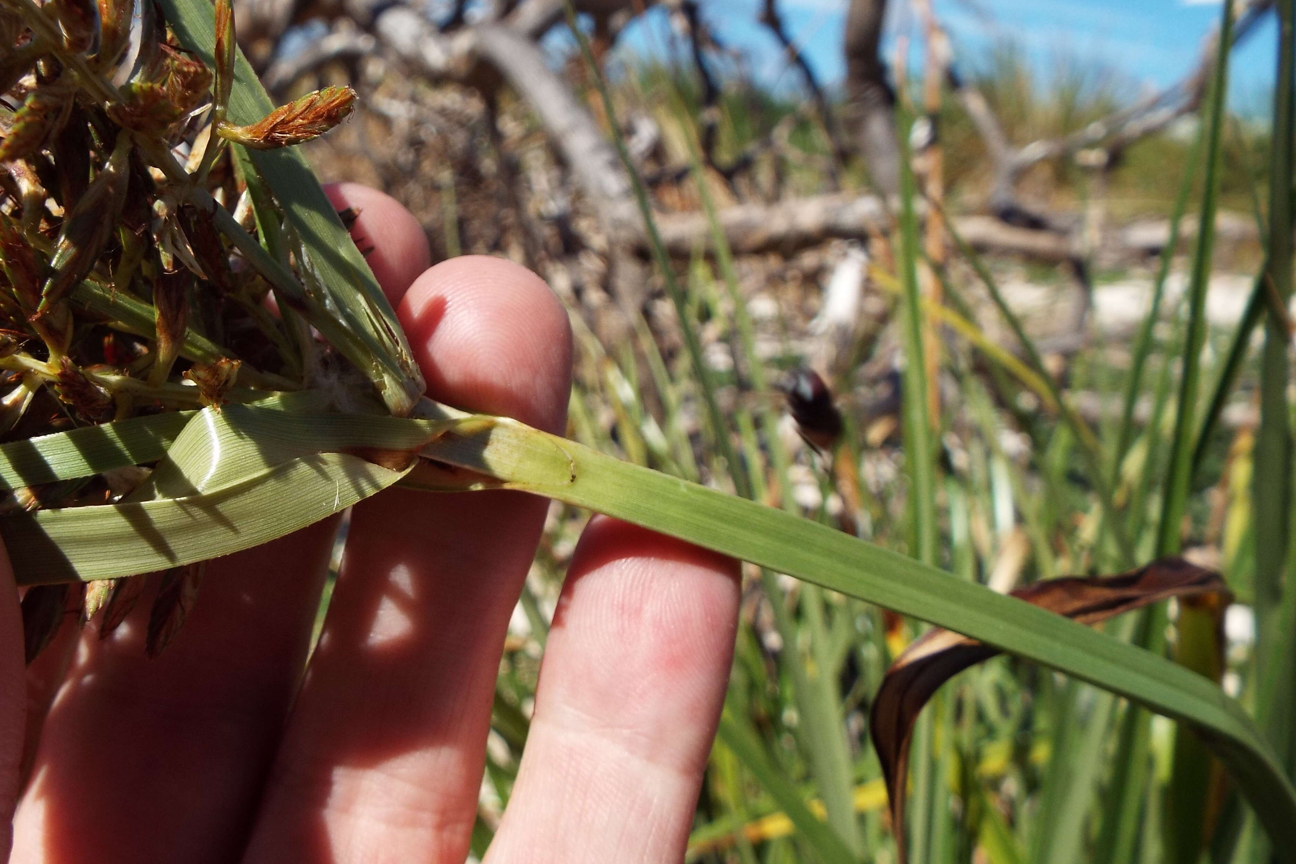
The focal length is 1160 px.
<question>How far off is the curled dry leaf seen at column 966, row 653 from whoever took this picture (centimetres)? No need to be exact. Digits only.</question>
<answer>19</answer>
